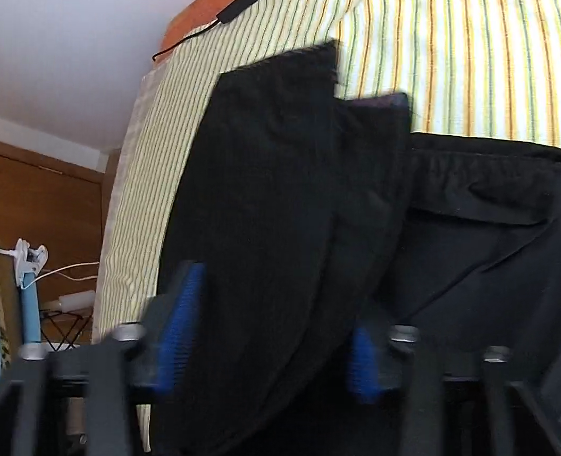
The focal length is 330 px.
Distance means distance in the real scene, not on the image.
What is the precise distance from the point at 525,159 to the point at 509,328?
0.061 metres

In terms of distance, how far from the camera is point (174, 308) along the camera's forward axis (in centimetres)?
9.2

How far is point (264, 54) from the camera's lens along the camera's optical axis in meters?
0.197

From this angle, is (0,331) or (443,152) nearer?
(443,152)

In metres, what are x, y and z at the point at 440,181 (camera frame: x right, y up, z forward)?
(0.062, 0.016, 0.116)

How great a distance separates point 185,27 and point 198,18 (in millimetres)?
28

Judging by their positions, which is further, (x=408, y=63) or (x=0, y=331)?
(x=0, y=331)

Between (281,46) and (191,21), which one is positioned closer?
(281,46)

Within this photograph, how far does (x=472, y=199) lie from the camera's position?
10.9 centimetres

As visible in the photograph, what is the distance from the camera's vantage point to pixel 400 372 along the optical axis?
73mm

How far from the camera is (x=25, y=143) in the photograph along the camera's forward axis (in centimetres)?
110.4

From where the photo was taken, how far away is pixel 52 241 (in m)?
1.143

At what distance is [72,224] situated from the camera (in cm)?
123.5

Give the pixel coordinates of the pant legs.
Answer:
[286, 180]

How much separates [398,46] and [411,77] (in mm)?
20

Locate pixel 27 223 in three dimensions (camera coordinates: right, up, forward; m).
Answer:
(-1.045, -0.016, 1.076)

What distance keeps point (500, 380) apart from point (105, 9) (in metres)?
0.546

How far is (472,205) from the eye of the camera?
10.9 centimetres
